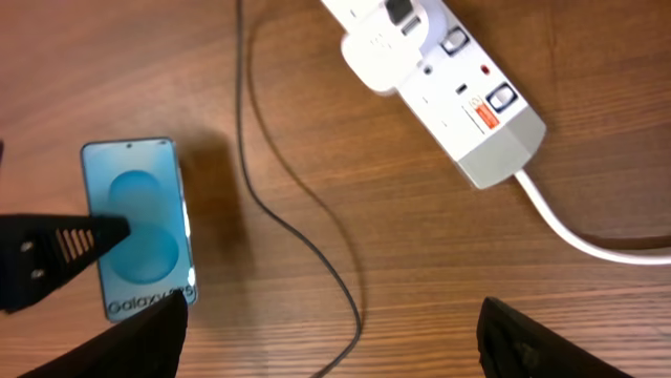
<question>State the distance between the gripper fingertips and the phone. Answer in cm. Answer in a sentence.</question>
<answer>The gap is 26 cm.</answer>
